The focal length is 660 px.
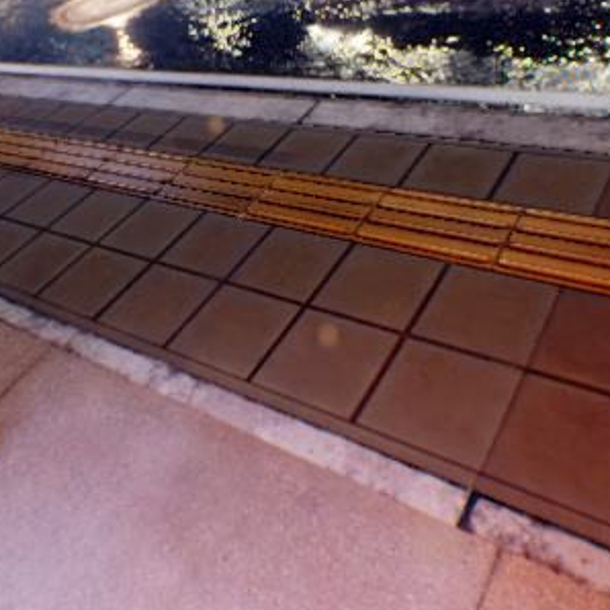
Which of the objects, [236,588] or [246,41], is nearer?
[236,588]

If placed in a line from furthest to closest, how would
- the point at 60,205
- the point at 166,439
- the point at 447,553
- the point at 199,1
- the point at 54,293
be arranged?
the point at 199,1 > the point at 60,205 > the point at 54,293 > the point at 166,439 > the point at 447,553

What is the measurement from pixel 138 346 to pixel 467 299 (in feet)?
3.44

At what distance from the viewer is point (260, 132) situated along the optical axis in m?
3.06

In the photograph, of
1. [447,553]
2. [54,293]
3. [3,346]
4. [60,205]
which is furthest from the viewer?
[60,205]

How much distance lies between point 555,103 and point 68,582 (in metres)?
2.80

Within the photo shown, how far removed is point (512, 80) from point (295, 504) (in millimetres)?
2593

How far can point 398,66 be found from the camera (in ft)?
12.3

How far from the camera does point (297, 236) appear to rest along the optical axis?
7.87 feet

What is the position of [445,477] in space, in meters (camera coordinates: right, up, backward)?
(0.32, -0.39, -1.61)

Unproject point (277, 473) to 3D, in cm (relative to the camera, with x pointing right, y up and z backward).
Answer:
(-8, -41, -171)

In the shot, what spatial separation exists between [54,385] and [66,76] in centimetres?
366

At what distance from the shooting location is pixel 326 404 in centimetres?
183

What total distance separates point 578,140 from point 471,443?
139cm

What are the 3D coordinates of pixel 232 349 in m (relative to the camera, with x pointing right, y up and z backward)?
(-0.23, -0.12, -2.05)

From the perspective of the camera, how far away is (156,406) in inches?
76.8

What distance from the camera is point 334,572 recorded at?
4.96ft

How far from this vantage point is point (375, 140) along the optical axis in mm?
2779

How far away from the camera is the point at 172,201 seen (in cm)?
276

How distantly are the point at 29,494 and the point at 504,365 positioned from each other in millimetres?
1320

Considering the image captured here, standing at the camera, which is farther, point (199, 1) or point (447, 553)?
point (199, 1)

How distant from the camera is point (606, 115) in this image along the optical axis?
9.59ft

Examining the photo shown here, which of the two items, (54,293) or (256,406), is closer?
(256,406)
